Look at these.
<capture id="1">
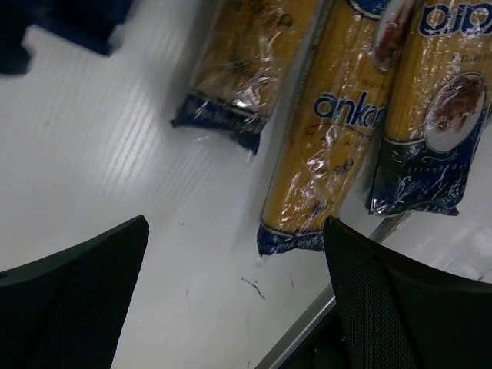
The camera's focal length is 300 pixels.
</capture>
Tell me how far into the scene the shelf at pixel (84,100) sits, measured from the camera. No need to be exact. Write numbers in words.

Twenty-one centimetres

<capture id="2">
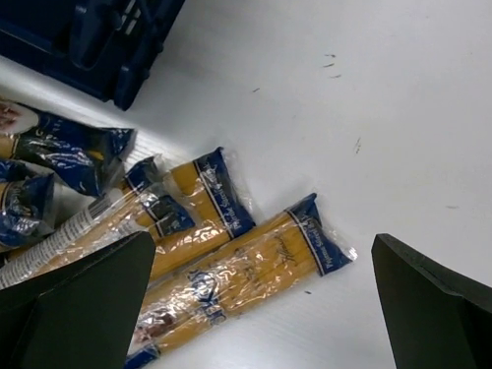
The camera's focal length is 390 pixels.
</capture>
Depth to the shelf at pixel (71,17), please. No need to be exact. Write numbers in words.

Twenty-six centimetres

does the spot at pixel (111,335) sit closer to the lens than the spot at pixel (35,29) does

Yes

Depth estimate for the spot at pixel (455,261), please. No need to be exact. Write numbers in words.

Thirty-nine centimetres

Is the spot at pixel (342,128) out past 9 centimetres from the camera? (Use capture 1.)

Yes

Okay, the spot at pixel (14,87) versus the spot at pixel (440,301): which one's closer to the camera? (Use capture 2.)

The spot at pixel (440,301)

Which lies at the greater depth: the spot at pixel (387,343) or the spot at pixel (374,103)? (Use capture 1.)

The spot at pixel (374,103)

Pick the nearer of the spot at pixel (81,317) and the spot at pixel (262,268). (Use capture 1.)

The spot at pixel (81,317)

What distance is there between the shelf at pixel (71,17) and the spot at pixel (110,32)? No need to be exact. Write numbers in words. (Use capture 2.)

Three centimetres

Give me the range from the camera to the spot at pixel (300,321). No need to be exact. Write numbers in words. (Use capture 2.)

Thirty-eight centimetres

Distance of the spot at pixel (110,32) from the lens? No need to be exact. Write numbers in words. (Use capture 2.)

Twenty-eight centimetres

